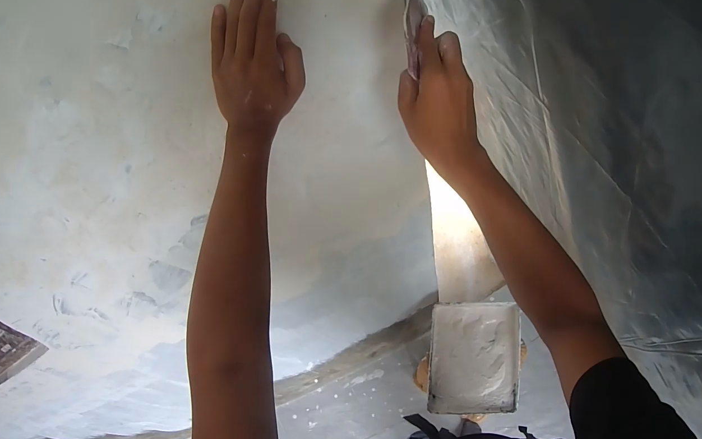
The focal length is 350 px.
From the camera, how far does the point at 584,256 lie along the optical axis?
1.284 feet

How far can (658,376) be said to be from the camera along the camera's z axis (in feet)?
0.914

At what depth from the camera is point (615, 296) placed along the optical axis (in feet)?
1.127

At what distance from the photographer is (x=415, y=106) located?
30.3 centimetres

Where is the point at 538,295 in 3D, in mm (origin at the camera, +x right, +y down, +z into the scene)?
(188, 80, 307)

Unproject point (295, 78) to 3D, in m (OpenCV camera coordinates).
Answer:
(-0.057, -0.135, 0.312)

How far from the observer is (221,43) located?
283mm

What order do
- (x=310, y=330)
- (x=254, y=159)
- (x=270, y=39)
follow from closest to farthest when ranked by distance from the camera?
(x=270, y=39) → (x=254, y=159) → (x=310, y=330)

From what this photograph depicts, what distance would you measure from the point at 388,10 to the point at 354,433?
152.0 centimetres

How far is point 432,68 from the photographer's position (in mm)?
283

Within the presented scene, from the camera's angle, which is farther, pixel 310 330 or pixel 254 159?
pixel 310 330

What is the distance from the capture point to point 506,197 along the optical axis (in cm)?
31.1

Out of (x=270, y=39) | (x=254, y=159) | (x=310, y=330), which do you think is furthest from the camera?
(x=310, y=330)

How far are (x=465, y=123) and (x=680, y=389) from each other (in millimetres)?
419

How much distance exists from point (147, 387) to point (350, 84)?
38.33 inches

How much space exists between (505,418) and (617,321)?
1.107 m

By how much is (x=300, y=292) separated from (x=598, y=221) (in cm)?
57.7

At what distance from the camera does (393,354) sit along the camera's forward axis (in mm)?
1461

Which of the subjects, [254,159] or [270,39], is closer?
[270,39]

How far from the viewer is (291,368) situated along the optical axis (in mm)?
1083

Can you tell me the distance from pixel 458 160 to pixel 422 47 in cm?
11.5

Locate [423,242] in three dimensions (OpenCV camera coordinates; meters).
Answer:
(0.160, 0.052, 0.752)
